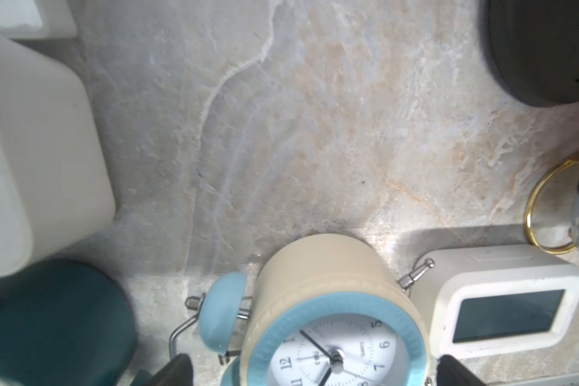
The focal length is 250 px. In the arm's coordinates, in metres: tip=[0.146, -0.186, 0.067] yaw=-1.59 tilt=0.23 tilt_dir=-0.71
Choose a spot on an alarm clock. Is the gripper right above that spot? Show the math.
Alarm clock: at (335, 344)
Where the gripper would land: (315, 339)
Error right in the image ≈ 0.009 m
Error up in the image ≈ -0.004 m
Image right, in the arm's axes = (cos(yaw), sin(yaw)) = (cos(-1.59), sin(-1.59)) = (-0.019, -1.000)
Image up, in the arm's axes = (-sin(yaw), cos(yaw)) = (1.000, -0.019)
Move = error right · image right + error up · image up = 0.009 · (-0.019, -1.000) + (-0.004) · (1.000, -0.019) = (-0.004, -0.009) m
Goal = tip + move = (0.146, -0.186) + (-0.004, -0.009) = (0.142, -0.195) m
Distance to move = √((-0.004)² + (-0.009)²) = 0.010 m
Lined up (within 0.02 m)? 0.010 < 0.02, so yes
